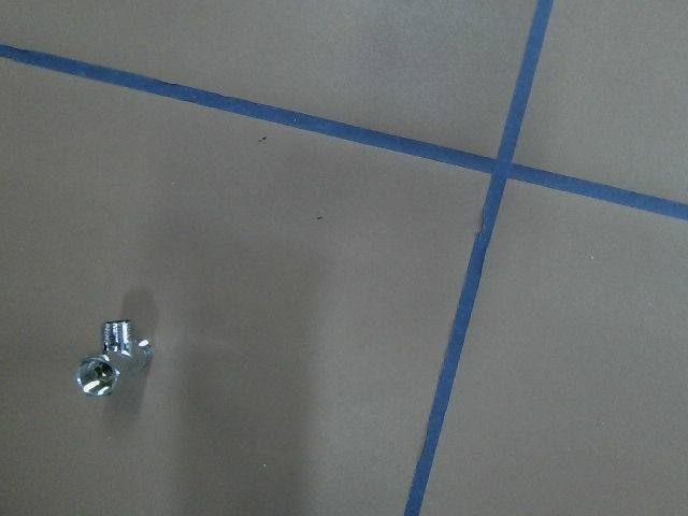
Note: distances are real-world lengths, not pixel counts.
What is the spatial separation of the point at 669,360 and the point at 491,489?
149 mm

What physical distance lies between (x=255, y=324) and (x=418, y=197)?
0.141m

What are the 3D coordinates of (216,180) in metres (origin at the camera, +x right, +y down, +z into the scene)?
(-0.087, -0.052, 0.336)

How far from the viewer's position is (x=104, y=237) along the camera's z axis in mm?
340

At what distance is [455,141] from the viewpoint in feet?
1.086

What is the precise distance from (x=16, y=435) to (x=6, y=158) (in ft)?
0.635

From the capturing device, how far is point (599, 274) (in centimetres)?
33.3

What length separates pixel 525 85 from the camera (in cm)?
32.8

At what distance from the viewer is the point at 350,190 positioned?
33.4cm

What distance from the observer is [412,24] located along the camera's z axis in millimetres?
328

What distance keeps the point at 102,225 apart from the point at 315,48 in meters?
0.187

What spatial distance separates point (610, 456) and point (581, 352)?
0.075 meters

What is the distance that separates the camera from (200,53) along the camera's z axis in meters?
0.333

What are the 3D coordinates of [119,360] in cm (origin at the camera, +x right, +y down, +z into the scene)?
(-13.6, 6.3, 30.0)

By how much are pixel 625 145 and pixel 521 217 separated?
8.2 centimetres

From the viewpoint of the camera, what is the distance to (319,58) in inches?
13.03

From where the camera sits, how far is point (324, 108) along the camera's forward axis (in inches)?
13.08

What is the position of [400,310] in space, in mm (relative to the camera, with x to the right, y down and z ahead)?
(37, 36, 337)
